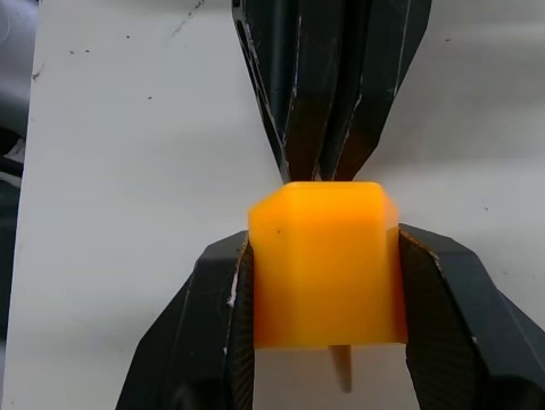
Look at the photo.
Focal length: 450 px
### pixel x=85, y=96 further from lens than pixel x=267, y=293
Yes

### Can you tell if pixel x=522, y=202 is closer to the camera than the yellow-orange block at pixel x=325, y=262?
No

### Which is closest to the camera between pixel x=312, y=285 and pixel x=24, y=280?
Going with pixel x=312, y=285.

### How far away from the viewer does pixel x=234, y=309 sit? Round it.
That's 7 cm.

